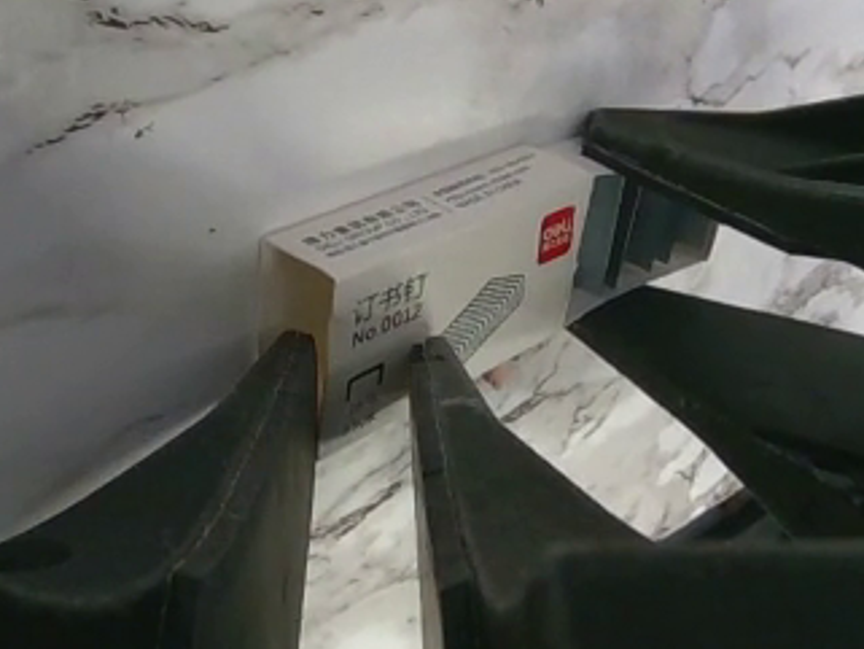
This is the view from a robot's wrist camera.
Query: Is the white staple box at (442, 270) positioned to the left or right of the gripper in this frame?
Result: right
